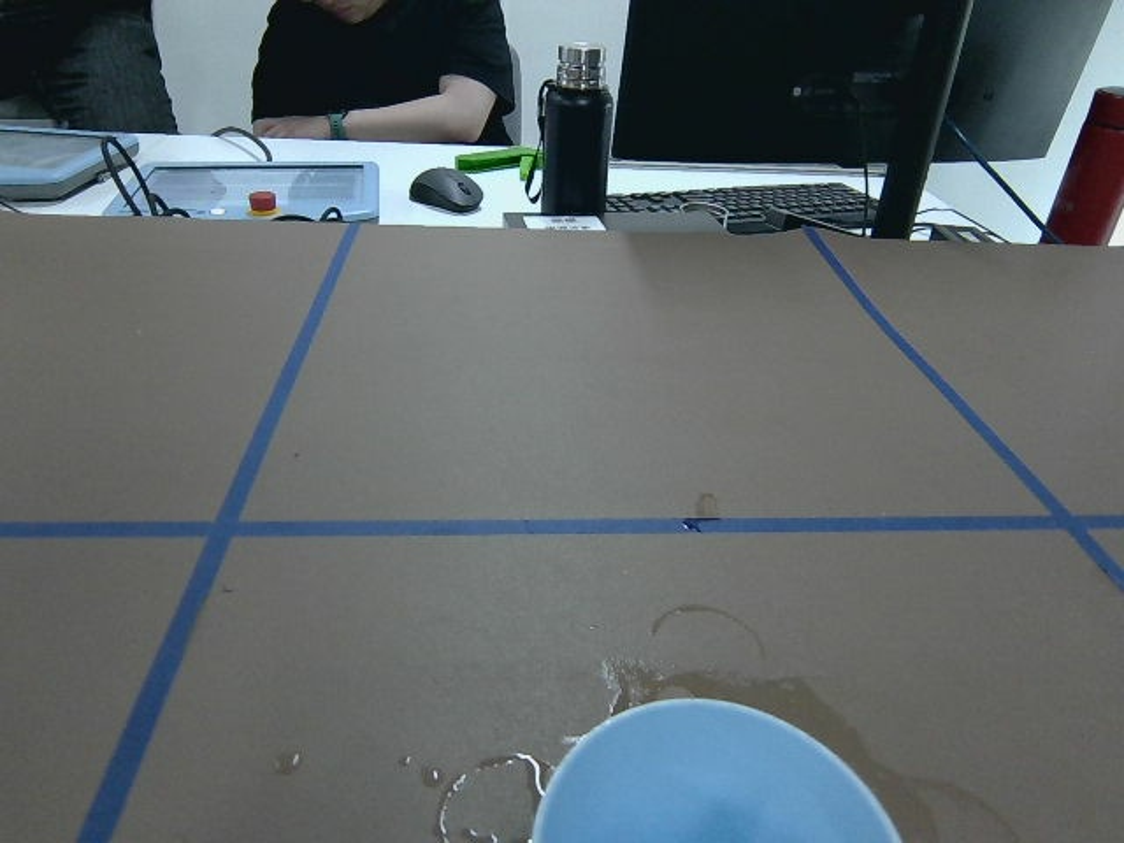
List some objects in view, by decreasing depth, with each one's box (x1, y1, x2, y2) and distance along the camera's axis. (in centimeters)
bright green object: [455, 146, 536, 172]; 121.3 cm
black computer mouse: [409, 167, 483, 214]; 103.4 cm
black keyboard: [606, 183, 878, 234]; 103.2 cm
red emergency stop button: [248, 191, 277, 216]; 88.6 cm
red bottle: [1047, 88, 1124, 246]; 80.8 cm
black thermos bottle: [543, 42, 613, 216]; 80.0 cm
black computer monitor: [613, 0, 1112, 237]; 79.0 cm
light blue bowl: [532, 699, 901, 843]; 19.6 cm

